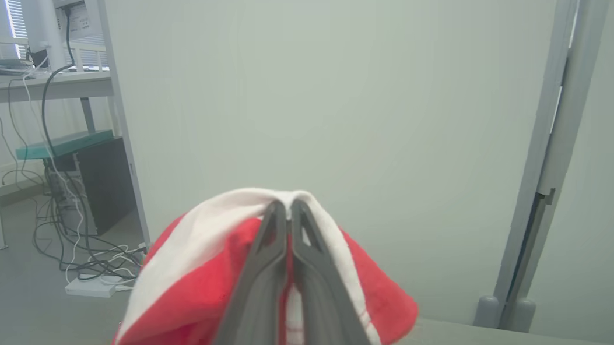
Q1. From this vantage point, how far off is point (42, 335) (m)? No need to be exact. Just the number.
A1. 0.77

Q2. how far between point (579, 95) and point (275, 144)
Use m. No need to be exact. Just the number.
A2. 0.59

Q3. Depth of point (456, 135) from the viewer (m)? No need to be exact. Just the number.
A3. 0.58

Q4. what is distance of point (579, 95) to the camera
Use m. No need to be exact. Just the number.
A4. 0.52

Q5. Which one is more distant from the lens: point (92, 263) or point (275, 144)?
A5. point (92, 263)

